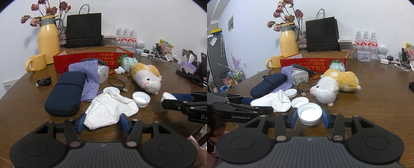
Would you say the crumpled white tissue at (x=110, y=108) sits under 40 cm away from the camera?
yes
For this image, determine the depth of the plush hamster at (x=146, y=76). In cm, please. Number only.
22.9
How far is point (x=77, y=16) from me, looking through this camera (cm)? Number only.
50.3
